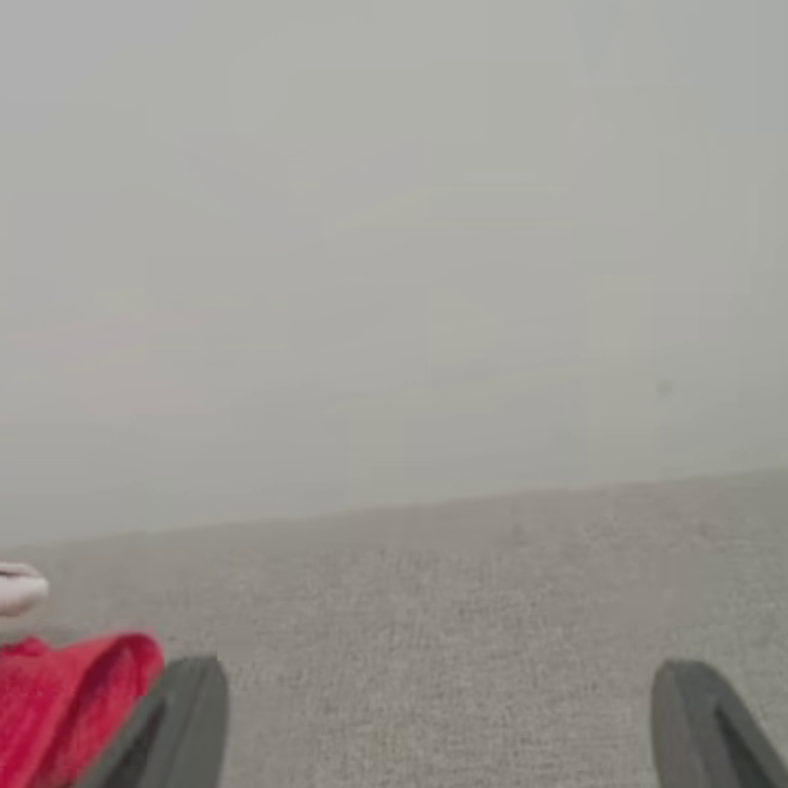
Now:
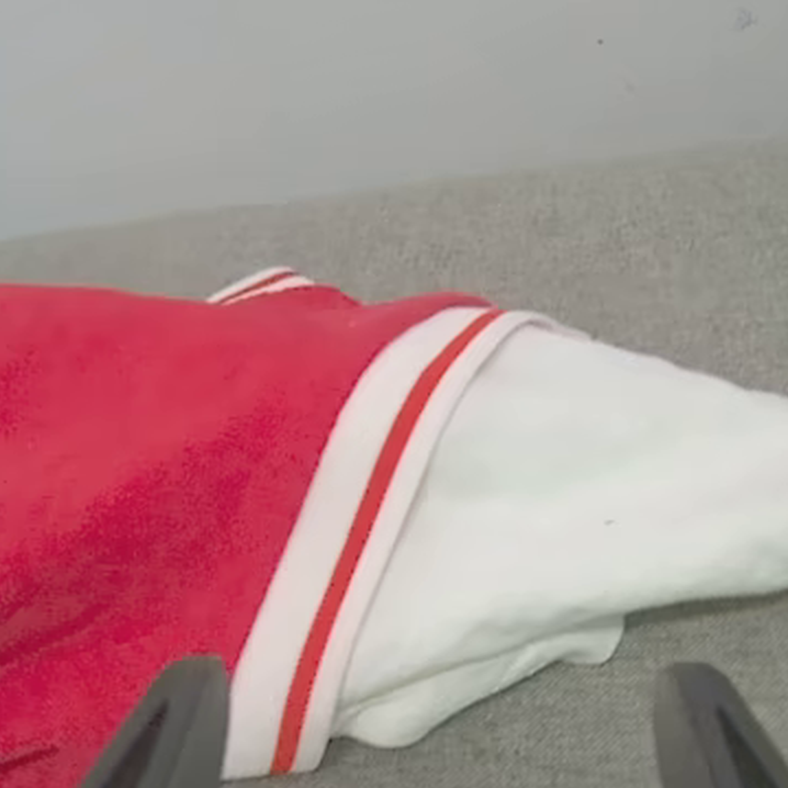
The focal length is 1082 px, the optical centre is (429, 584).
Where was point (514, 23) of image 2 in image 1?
[463, 384]
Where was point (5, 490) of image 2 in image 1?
moved
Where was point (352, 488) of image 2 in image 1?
moved
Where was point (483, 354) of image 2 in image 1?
moved
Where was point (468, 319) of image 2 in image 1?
moved
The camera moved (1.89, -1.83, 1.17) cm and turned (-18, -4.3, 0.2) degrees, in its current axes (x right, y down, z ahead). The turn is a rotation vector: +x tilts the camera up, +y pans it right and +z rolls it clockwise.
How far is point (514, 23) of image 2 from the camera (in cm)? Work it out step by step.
Same point in image 1: (463, 384)
Lens distortion: small
Without the rotation = (463, 384) rotated by (18, 4.3, -0.2) degrees = (553, -6)
Shift in x = 553 - 514 = 39 px
Pixels from centre = 553 - 429 = 124 px
Depth = (focal length · move right - pixels from centre · move ahead) / shift = (1082 · 1.89 - 124 · 1.17) / 39 = (2044.98 - 145.08) / 39 = 1899.9 / 39 = 48.7 cm
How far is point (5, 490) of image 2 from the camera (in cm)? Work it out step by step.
Same point in image 1: it moved, so can't triangulate
Depth ≈ 18.0 cm
